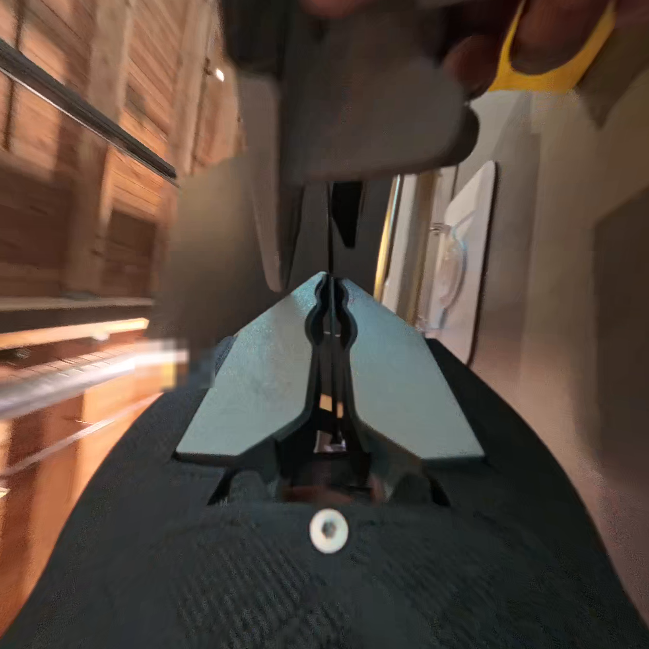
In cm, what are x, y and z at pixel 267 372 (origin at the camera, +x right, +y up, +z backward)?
(-1.5, -1.2, -8.5)

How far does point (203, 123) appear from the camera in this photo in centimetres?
469.3

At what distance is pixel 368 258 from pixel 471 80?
7.79 inches

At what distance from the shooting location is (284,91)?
7.9 cm

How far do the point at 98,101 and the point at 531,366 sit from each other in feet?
12.798

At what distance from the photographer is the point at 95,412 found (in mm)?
3619

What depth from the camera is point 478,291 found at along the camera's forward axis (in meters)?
0.307

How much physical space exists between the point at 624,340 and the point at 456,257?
9.46 inches

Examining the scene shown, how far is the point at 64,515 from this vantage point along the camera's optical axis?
10.377 ft

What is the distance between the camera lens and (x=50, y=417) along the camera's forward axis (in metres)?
3.058

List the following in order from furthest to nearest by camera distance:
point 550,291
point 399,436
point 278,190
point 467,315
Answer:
point 467,315 > point 550,291 > point 278,190 > point 399,436

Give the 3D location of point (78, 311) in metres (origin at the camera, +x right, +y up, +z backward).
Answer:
(-1.845, 0.110, -2.470)

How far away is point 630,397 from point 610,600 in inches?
5.01

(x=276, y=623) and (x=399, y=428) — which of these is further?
(x=399, y=428)

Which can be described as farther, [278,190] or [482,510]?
[278,190]

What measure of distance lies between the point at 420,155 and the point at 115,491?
0.323ft

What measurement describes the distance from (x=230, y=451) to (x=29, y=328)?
106.81 inches

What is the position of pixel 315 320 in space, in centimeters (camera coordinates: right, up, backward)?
(-0.3, 0.2, -10.6)

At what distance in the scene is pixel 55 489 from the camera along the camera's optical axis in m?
3.138

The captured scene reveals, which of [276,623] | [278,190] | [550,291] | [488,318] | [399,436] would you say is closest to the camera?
[276,623]

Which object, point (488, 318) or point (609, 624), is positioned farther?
point (488, 318)

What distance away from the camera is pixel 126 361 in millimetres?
2833

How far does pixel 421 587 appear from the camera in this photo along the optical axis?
0.151 feet
